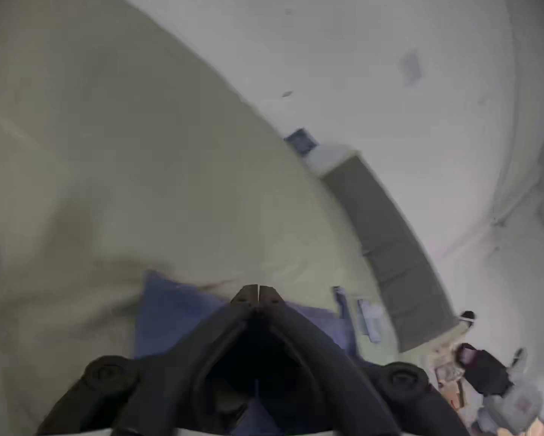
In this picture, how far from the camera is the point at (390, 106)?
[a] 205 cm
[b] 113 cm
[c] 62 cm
b
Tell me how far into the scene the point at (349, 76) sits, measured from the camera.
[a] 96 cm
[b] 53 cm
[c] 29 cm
a
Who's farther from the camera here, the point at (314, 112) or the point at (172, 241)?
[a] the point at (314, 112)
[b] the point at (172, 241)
a
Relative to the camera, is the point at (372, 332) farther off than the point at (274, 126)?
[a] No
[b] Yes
a
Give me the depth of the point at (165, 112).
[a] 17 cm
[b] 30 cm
b
